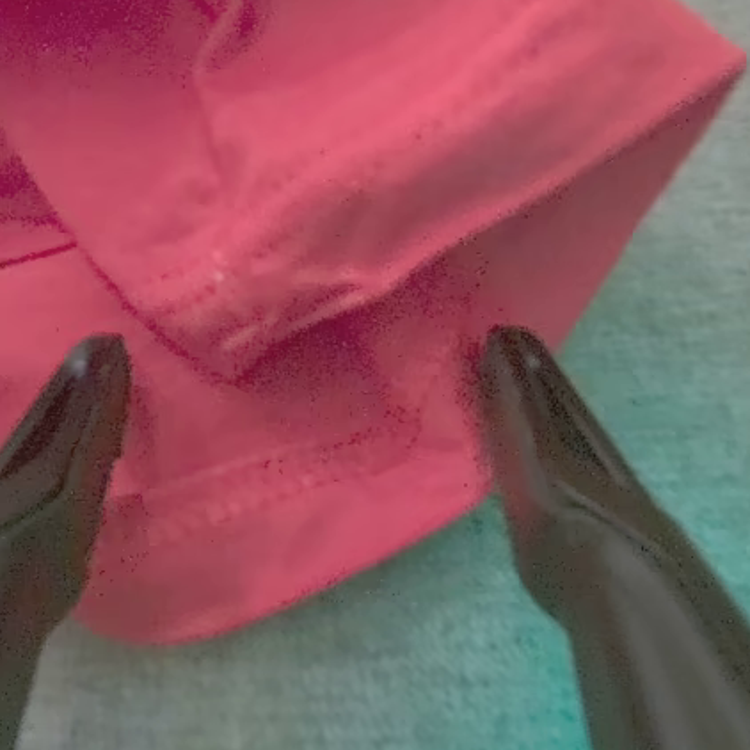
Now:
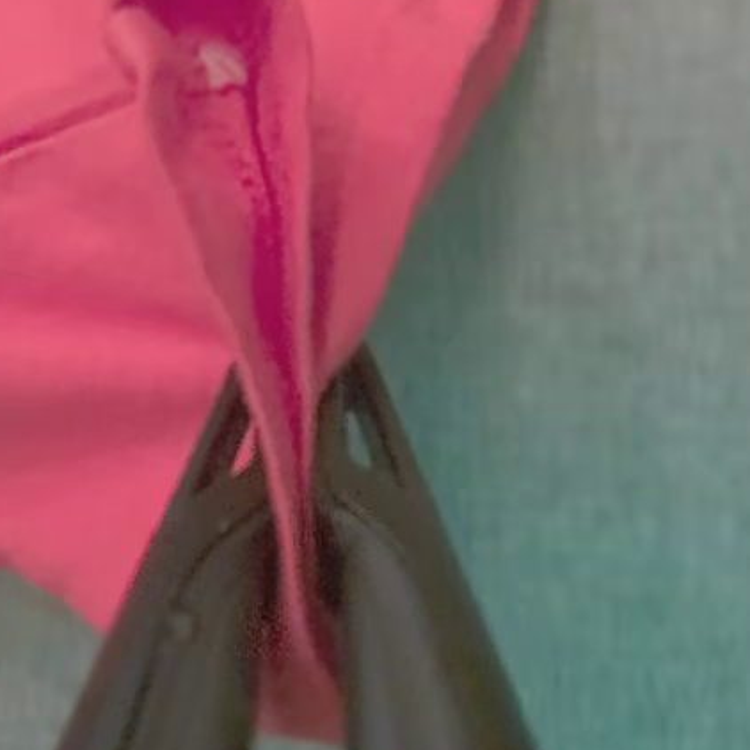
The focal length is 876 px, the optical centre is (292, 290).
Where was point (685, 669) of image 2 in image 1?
out of view
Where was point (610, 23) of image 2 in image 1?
hidden
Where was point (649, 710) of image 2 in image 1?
out of view
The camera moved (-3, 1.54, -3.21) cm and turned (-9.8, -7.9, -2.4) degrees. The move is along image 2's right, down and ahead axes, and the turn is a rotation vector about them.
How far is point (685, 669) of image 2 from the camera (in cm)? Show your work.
Match in image 1: out of view, so can't triangulate
Estimated depth ≈ 12.1 cm
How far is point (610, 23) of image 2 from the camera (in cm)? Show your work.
Match in image 1: hidden, so can't triangulate
Estimated depth ≈ 15.1 cm
